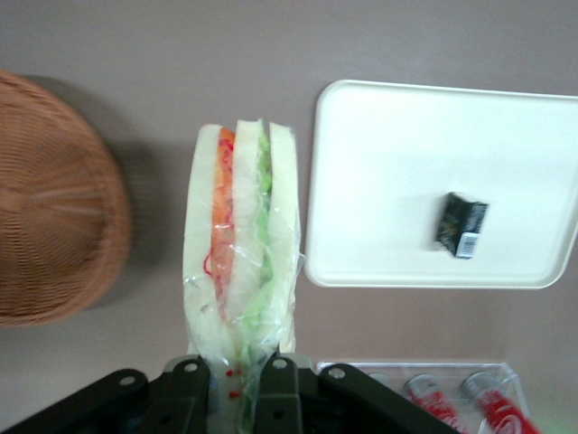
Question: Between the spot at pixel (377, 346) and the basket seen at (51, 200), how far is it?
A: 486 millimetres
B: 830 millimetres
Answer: A

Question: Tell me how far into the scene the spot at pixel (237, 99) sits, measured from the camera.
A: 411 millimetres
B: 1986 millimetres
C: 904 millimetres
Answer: A

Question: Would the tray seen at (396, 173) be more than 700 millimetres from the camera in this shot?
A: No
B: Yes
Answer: A

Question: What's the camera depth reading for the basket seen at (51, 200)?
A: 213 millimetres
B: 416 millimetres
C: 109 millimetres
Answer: B

